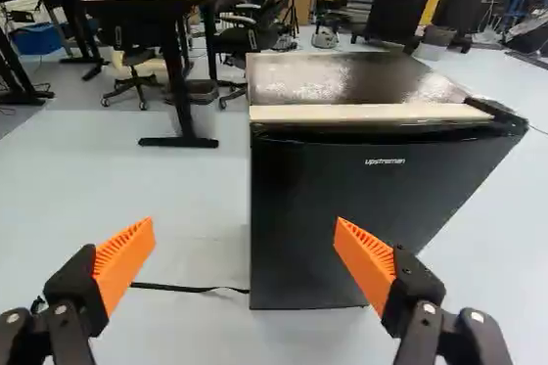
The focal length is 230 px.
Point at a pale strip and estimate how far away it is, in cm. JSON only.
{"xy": [370, 112], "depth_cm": 40.3}
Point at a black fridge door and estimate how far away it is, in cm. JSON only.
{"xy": [325, 230], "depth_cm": 53.5}
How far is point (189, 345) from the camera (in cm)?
79.7
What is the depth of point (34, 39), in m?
3.38
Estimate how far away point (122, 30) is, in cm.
149.6
